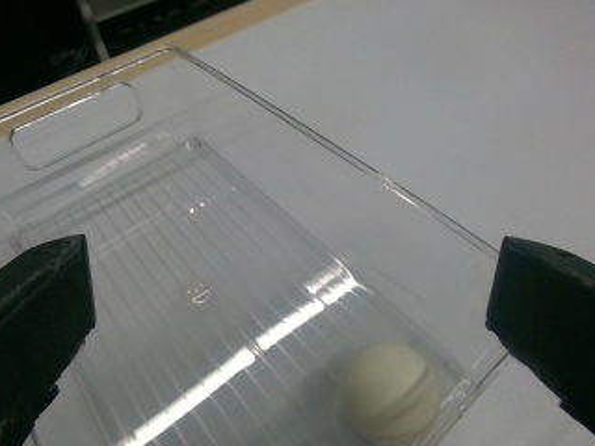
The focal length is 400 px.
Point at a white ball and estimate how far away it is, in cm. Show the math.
Pixel: (387, 389)
Edge pixels: (346, 415), (433, 372)
Size in the image = sqrt((433 - 346)**2 + (415 - 372)**2) = 97 px
Actual size ~ 3.8 cm
Distance = focal length * actual size / size in the image = 400 * 3.8 / 97 = 15.7 cm
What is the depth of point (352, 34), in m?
0.409
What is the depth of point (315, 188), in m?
0.277
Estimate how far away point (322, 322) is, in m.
0.214
